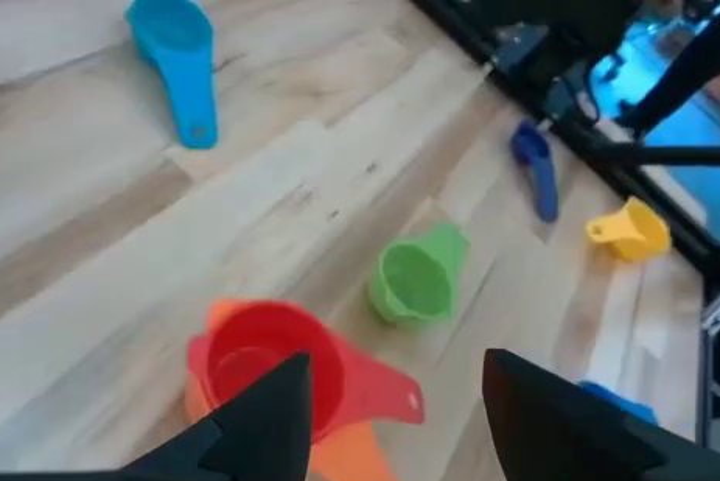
Operator: Distance, please: fingertips to the red cup.
A: 16 inches
B: 7 inches
C: 77 inches
D: 35 inches
Robot: B
